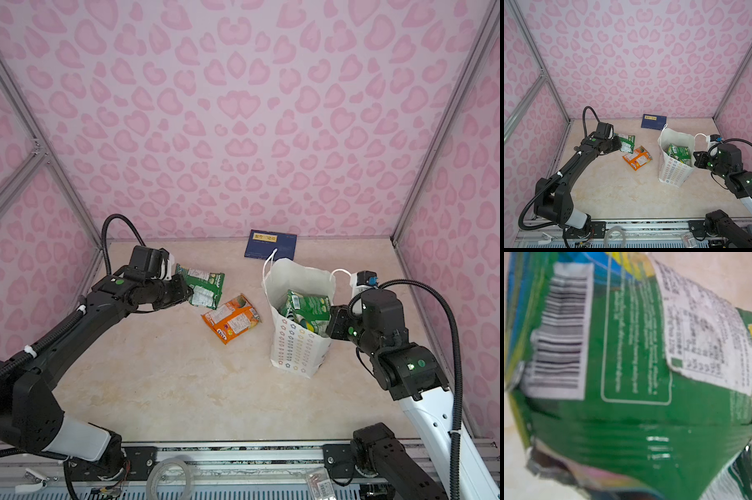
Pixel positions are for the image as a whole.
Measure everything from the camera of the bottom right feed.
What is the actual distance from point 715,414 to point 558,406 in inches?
1.75

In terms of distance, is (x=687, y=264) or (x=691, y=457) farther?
(x=687, y=264)

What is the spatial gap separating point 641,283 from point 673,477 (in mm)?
53

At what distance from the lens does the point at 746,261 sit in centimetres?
34.1

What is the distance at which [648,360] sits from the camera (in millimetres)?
72

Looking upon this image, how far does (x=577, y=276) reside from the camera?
7.2cm

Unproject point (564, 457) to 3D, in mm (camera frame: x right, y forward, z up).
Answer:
(-15, 69, -19)

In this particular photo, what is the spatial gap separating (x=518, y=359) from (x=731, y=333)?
68mm

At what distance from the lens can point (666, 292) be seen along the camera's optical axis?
0.268ft

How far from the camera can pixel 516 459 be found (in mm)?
241

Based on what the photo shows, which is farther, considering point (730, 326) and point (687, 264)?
point (687, 264)

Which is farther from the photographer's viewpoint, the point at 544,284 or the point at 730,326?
the point at 730,326

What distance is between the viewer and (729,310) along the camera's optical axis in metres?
0.10

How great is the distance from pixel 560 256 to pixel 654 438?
0.172 feet

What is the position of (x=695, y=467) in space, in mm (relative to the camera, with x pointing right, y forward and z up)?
(19, 74, -24)

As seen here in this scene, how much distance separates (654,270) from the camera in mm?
85

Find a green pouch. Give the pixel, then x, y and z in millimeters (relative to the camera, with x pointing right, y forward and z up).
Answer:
[634, 380], at (2, 70, -1)

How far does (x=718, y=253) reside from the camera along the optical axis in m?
0.32
